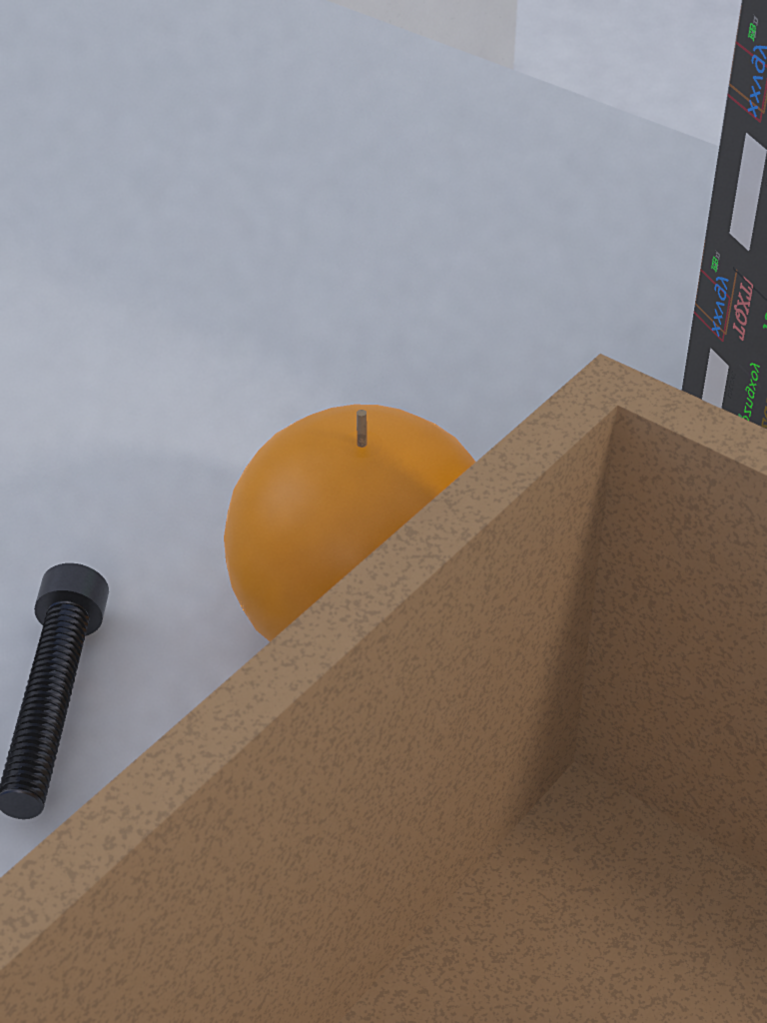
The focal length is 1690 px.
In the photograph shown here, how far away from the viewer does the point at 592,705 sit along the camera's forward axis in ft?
1.350

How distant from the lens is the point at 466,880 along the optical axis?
0.403m

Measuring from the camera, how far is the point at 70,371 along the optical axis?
1.806ft

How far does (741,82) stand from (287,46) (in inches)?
12.86

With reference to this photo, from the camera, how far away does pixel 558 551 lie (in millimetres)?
359

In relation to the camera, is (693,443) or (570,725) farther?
(570,725)

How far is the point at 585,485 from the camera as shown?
35.5 cm

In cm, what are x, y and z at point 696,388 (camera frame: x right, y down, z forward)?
(9.1, -3.6, 48.9)

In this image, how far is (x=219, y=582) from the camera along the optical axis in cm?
48.0

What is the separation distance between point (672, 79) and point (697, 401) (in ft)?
6.336

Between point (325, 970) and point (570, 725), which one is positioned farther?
point (570, 725)

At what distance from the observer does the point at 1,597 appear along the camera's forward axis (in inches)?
18.73

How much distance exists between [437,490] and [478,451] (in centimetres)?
10.6

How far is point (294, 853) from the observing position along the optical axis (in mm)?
318

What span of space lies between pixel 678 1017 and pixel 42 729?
16.8 centimetres

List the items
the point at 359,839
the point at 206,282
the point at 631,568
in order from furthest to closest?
the point at 206,282 → the point at 631,568 → the point at 359,839

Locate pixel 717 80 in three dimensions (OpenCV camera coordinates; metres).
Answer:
(0.430, -0.555, 2.179)

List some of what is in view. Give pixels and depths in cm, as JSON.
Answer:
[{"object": "bolt", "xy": [50, 683], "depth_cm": 43.3}]
